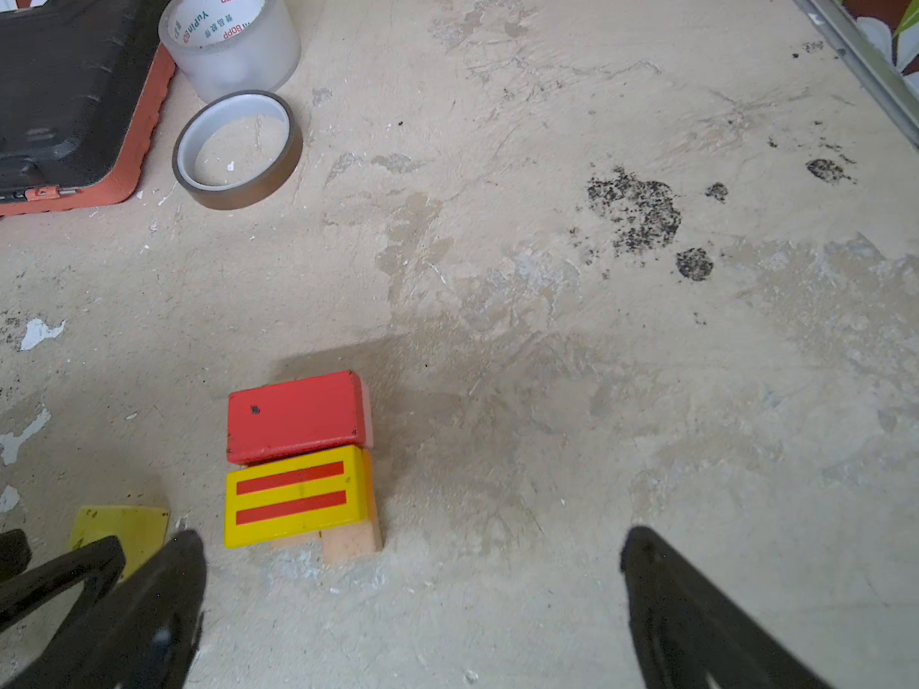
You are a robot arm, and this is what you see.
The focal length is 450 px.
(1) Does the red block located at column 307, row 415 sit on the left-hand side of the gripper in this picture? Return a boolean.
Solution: true
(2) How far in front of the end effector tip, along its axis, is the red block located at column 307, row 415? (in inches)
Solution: About 3.7 inches.
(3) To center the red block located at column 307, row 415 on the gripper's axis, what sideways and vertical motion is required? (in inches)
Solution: 1.7 inches to the left, 1.7 inches down.
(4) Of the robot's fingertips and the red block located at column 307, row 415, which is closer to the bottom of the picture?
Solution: The robot's fingertips.
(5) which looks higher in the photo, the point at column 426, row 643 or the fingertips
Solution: The fingertips.
